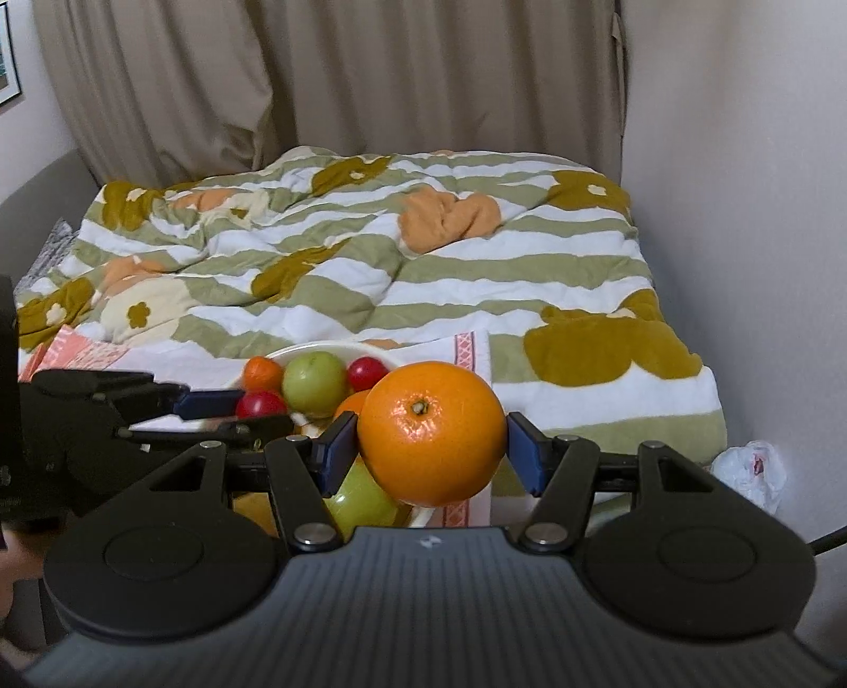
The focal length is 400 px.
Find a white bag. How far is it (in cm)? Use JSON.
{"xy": [745, 462], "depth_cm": 44.5}
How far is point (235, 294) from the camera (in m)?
0.736
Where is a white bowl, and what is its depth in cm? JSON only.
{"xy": [351, 350], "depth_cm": 31.4}
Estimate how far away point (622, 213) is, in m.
0.825
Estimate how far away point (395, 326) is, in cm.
64.5
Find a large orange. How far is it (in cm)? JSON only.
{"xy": [430, 421], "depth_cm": 11.9}
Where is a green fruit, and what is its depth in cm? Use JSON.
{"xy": [316, 376], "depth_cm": 27.7}
